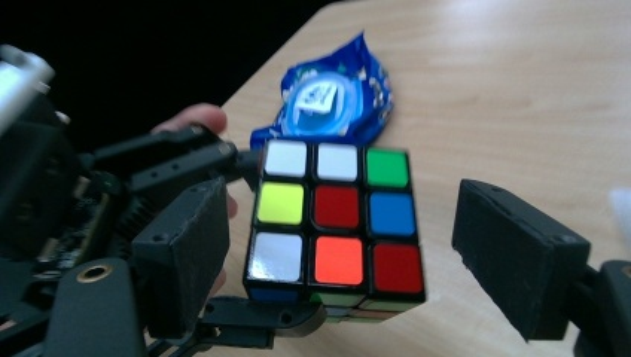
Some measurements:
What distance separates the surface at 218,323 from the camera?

10.5 cm

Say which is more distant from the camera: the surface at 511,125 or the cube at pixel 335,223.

the surface at 511,125

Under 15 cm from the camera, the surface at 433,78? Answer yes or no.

no

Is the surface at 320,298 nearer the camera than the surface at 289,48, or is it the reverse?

the surface at 320,298

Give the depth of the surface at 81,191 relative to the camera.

13.7 cm

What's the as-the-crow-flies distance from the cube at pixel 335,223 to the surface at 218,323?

5.0 cm

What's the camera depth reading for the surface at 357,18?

51.8 cm

